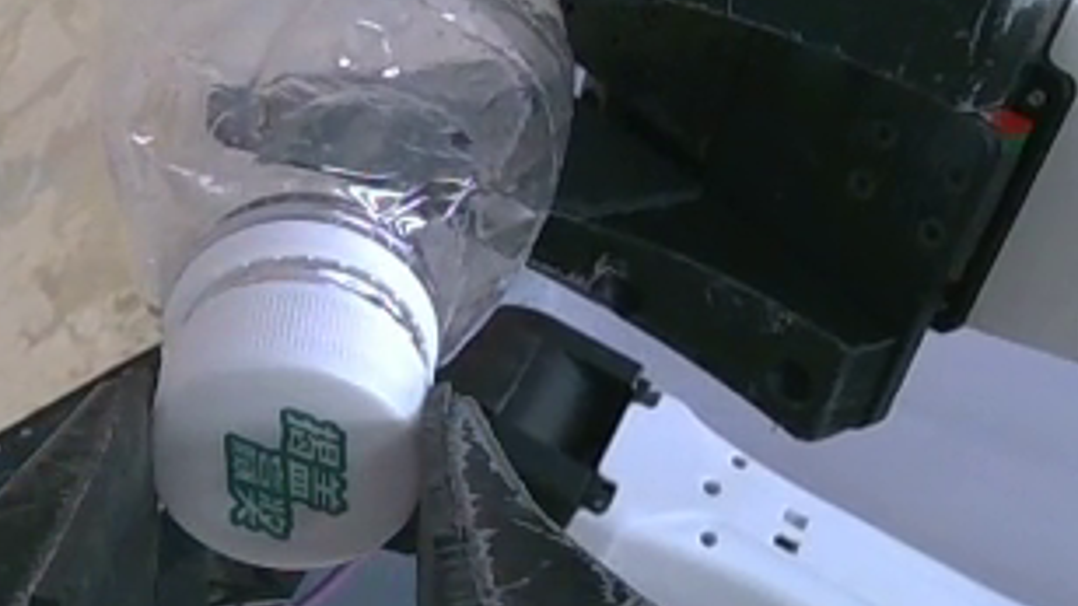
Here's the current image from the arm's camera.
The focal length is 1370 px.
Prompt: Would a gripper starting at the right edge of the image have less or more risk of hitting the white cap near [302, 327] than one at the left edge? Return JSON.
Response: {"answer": "less"}

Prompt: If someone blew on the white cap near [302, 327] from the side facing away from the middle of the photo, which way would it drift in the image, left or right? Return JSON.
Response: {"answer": "right"}

